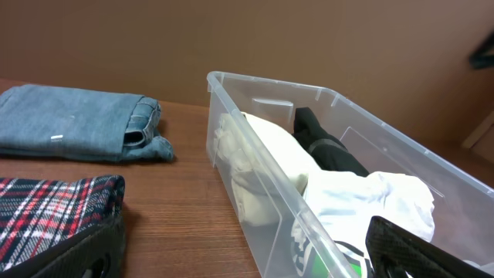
Q1. Is the container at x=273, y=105 within 5 centimeters of the gripper's line of approach? True or false?
A1. False

Q2. Project the fingertip-to-container vector onto the approach axis: how long is it?
A2. 35.9 centimeters

Q3. how much left or right till im lined up with the jeans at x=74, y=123
A3. Left: 24.7 centimeters

Q4. After a 10 centimeters push forward along its pointing axis, is the end effector still shy of the jeans? True or false?
A4. True

Q5. Operator question: is the plaid cloth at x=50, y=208 to the gripper's left in this view? True or false?
A5. True

Q6. How far forward must the end effector still travel before its fingertips draw level with the plaid cloth?
A6. 9.7 centimeters

